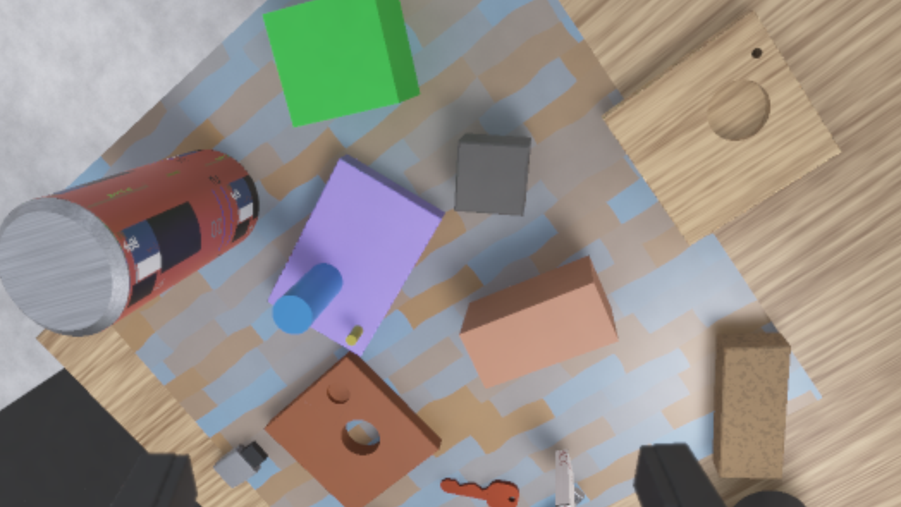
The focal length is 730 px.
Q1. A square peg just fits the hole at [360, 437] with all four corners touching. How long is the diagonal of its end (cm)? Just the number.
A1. 2.3

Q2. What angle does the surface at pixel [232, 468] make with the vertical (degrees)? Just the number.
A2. 89

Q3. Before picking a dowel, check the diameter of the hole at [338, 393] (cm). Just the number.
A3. 1.3

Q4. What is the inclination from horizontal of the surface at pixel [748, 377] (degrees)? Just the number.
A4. 0

